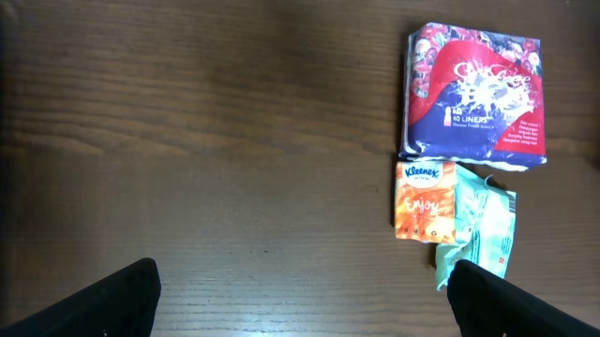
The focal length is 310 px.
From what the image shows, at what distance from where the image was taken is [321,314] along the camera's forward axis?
0.949 feet

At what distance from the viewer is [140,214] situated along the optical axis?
10.68 inches

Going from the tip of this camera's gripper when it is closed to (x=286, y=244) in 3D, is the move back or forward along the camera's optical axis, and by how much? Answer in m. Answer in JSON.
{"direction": "forward", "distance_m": 0.194}

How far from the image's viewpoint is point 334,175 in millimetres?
301

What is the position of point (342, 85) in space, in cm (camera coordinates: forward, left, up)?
(31.0, -4.1, 8.5)

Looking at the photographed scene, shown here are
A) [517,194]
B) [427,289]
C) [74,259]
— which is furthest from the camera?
[517,194]

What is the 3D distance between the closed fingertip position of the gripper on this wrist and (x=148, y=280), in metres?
0.045

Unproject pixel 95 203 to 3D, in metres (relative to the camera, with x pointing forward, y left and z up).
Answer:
(0.266, 0.183, -0.030)

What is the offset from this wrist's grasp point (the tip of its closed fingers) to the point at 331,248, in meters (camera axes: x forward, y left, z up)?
(0.200, -0.029, -0.043)

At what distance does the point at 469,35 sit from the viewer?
273 millimetres

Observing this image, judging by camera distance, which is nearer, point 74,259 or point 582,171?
point 74,259

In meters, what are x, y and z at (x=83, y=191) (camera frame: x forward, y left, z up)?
(0.266, 0.193, -0.019)

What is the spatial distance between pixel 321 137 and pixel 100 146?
0.202m

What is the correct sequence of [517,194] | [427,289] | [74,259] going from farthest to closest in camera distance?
[517,194], [427,289], [74,259]

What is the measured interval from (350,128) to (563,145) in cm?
25.5

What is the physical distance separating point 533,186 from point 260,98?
1.030ft

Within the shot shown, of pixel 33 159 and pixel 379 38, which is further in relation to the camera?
pixel 379 38

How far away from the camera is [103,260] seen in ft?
0.865

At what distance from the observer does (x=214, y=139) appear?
0.939 feet

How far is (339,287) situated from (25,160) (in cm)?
30.3

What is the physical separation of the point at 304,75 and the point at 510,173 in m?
0.249

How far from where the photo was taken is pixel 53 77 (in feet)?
0.883

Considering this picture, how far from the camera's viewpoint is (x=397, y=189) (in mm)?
289

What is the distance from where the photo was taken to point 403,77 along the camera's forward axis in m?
0.322

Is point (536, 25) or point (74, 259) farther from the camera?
point (536, 25)

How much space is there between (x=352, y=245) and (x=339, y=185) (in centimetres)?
6.0

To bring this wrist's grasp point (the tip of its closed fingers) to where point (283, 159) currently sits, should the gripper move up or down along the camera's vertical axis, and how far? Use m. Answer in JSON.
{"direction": "up", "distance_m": 0.043}
